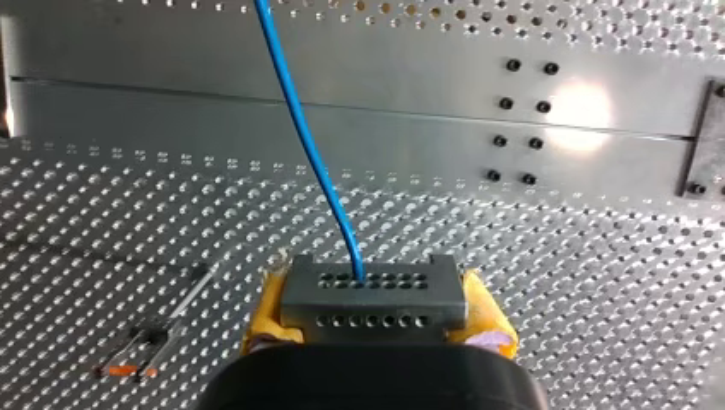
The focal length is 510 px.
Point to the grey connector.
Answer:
(373, 298)

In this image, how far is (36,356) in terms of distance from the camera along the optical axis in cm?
50.5

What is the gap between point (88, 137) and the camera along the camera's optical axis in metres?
0.45

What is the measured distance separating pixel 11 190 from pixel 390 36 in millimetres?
361

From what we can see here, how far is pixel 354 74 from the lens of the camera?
0.42 meters

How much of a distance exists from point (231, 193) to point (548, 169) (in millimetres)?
276

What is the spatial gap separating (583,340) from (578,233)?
0.350 feet

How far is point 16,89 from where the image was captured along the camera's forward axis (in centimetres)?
43.6

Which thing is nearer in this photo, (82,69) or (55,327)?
(82,69)

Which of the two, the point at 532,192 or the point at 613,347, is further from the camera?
the point at 613,347

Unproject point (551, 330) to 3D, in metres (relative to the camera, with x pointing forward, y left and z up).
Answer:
(0.483, -0.174, -0.104)

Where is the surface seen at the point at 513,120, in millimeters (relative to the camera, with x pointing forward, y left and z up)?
(430, -124, 83)

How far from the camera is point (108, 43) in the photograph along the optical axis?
0.42m

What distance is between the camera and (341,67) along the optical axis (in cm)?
42.2

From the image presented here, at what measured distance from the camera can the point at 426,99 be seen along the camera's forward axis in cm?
42.7

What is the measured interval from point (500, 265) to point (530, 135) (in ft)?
0.39

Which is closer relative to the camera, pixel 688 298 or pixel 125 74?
pixel 125 74

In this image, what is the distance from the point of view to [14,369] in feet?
1.68
